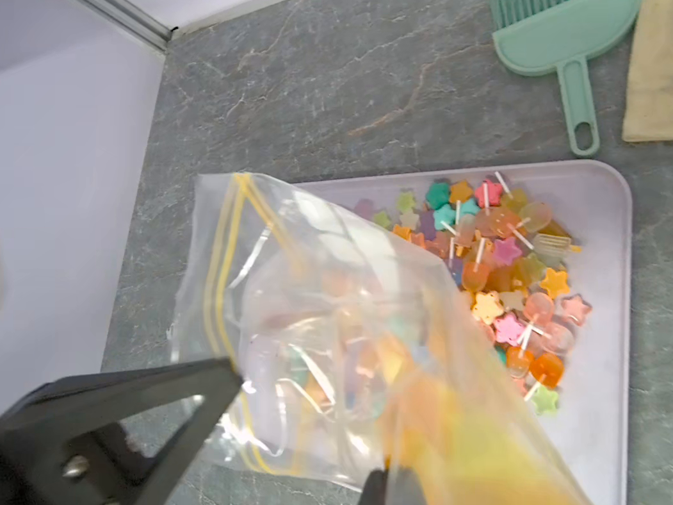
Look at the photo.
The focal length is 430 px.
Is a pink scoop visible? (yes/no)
no
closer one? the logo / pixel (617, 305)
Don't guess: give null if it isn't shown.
null
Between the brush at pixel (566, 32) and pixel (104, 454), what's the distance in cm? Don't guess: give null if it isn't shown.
~41.6 centimeters
